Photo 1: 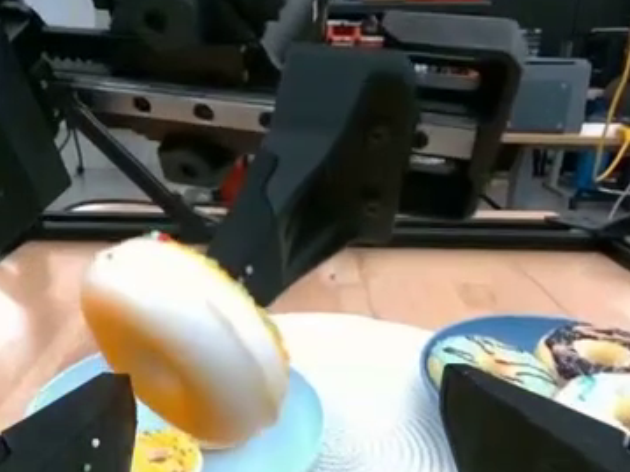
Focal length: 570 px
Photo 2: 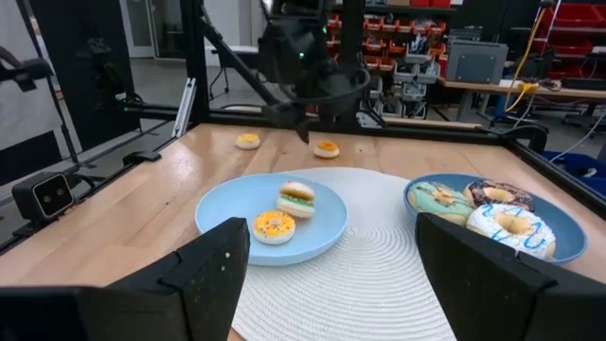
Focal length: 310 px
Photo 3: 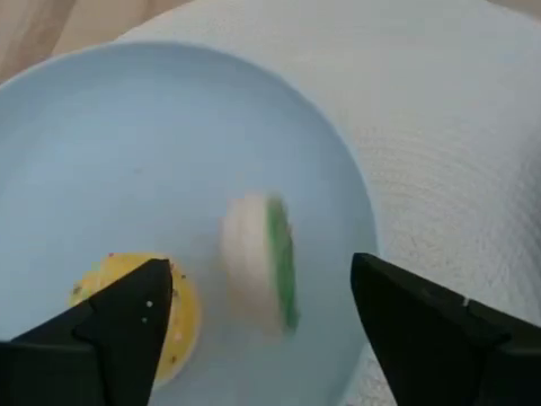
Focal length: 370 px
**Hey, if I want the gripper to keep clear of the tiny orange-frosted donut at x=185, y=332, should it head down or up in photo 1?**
Down

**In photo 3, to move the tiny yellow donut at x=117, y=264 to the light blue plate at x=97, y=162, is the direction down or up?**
Up

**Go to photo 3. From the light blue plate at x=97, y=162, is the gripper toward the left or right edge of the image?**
Right

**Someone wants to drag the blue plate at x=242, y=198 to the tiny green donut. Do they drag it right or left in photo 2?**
Right

